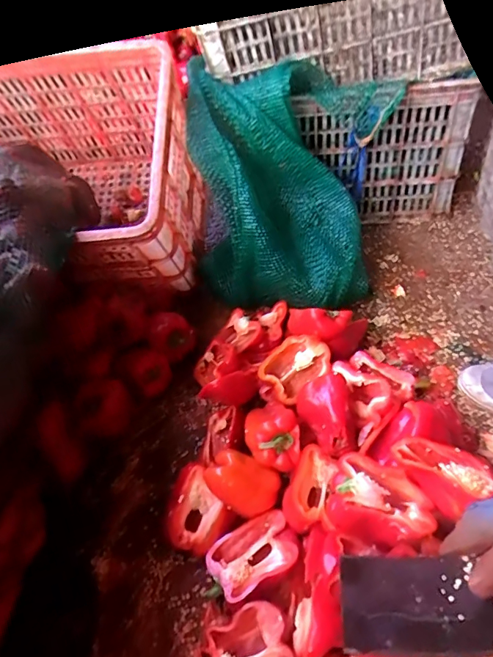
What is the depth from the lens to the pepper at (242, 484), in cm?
56.0
